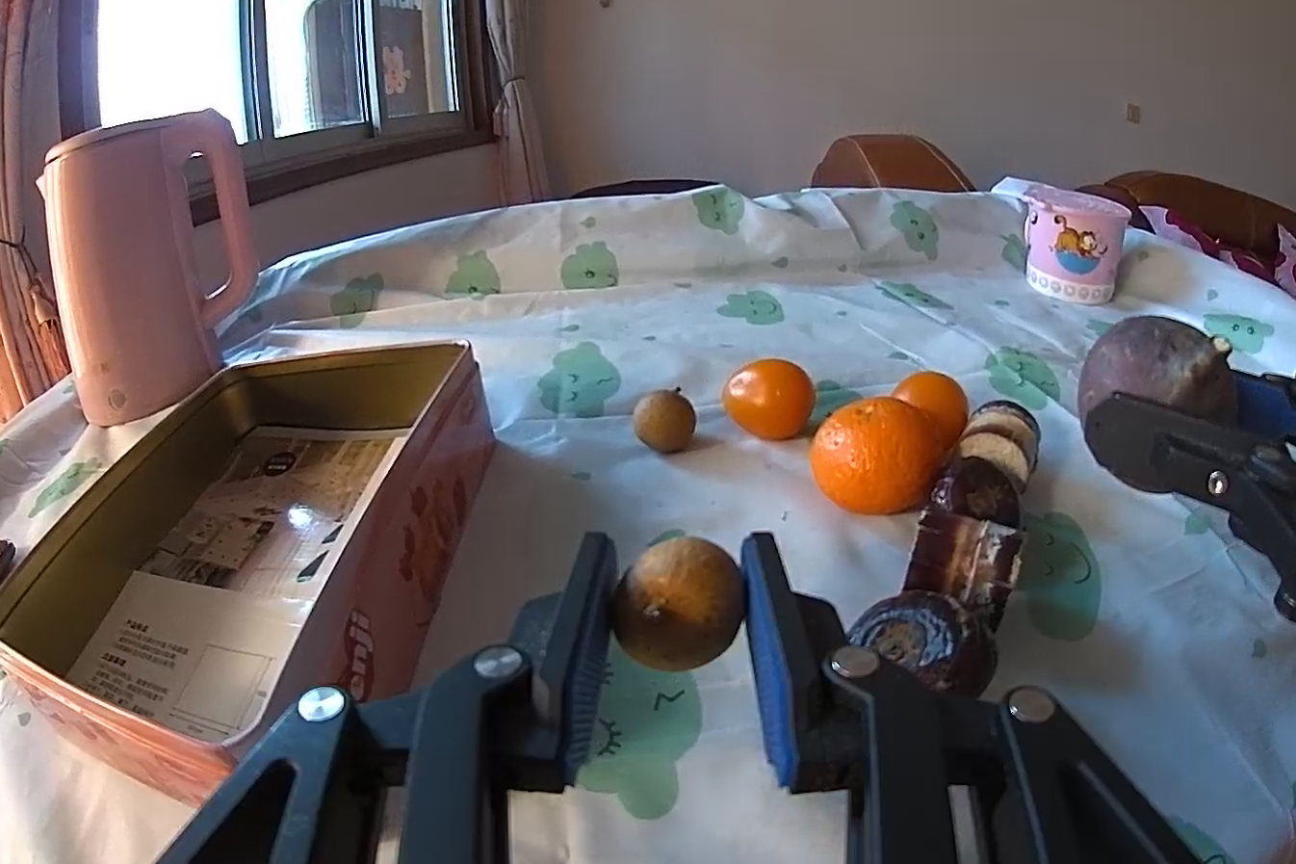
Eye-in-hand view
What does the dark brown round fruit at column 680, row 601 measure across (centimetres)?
Just about 2.4 centimetres.
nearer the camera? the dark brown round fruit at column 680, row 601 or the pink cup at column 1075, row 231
The dark brown round fruit is closer to the camera.
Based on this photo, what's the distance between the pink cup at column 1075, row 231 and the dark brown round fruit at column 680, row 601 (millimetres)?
462 millimetres or so.
